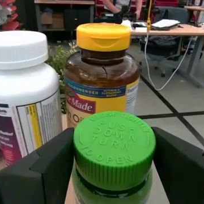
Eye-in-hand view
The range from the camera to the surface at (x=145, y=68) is 3.196m.
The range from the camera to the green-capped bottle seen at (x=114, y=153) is 0.087m.
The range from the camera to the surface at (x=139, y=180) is 0.089m.
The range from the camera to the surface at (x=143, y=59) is 3.415m.
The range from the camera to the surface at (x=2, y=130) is 0.149m.
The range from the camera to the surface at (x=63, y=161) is 0.079m.
